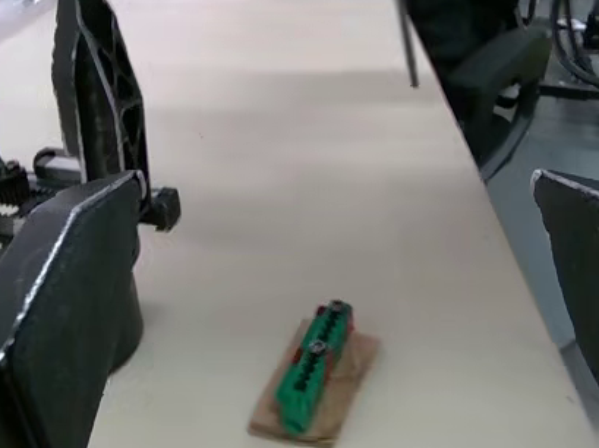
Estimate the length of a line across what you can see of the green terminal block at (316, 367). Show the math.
Physical size: about 1.3 cm
Opposite edges: (293, 357), (330, 374)
Size in pixels = sqrt((330 - 293)^2 + (374 - 357)^2) = 41 px
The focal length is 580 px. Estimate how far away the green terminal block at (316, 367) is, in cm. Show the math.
Distance = focal length * physical size / size in pixels = 580 * 1.3 / 41 = 18.4 cm
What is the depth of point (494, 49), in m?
0.899
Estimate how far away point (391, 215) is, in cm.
27.7
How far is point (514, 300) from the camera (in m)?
0.223
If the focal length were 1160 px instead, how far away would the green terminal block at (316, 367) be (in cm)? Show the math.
Distance = focal length * physical size / size in pixels = 1160 * 1.3 / 41 = 36.8 cm
